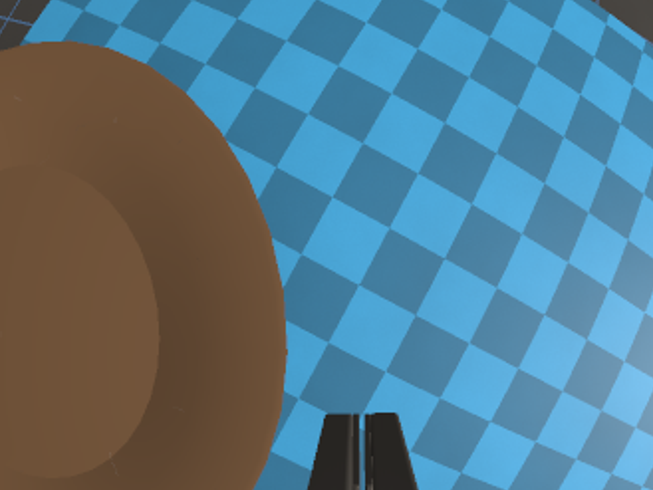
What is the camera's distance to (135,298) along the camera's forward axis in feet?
0.534

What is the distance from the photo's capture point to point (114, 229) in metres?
0.164

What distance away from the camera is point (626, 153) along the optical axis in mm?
175

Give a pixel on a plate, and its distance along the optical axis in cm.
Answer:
(70, 318), 16.1 cm

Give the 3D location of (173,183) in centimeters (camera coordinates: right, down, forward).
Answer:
(-5.3, -2.1, 15.8)

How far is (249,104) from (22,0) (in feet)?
0.449

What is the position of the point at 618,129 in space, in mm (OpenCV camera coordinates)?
(128, -52, 176)

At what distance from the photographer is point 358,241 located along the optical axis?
6.69 inches

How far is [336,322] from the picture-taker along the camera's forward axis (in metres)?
0.167

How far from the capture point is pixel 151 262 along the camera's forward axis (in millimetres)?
163

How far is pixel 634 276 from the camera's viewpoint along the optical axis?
0.171 metres

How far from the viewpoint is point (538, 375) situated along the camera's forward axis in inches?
6.58
